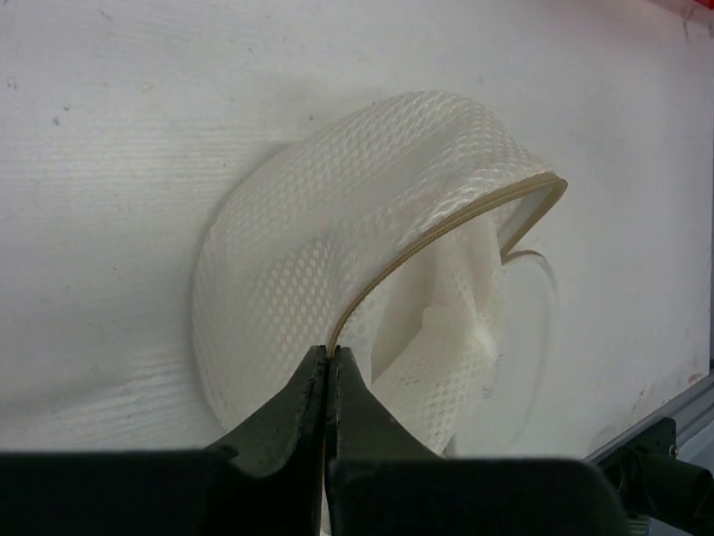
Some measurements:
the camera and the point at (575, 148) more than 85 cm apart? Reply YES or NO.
NO
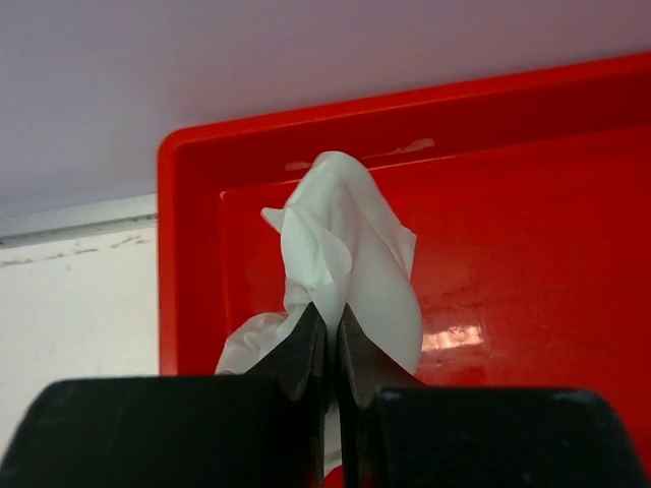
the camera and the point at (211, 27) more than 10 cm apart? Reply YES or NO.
YES
